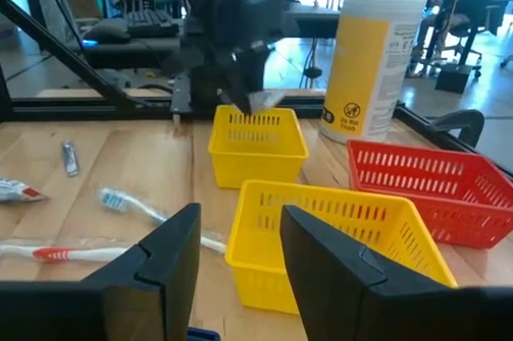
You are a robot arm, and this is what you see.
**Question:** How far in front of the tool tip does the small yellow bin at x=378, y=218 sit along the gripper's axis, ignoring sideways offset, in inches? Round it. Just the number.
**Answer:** 6

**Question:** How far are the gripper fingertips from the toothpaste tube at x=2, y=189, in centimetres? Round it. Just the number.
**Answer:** 35

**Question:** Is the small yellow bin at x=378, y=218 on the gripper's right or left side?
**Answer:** right

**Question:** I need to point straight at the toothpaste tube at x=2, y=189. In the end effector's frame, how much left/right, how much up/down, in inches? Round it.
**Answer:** left by 10, then down by 4

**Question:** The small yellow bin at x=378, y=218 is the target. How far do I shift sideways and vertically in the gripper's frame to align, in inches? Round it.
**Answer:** right by 5, then down by 4

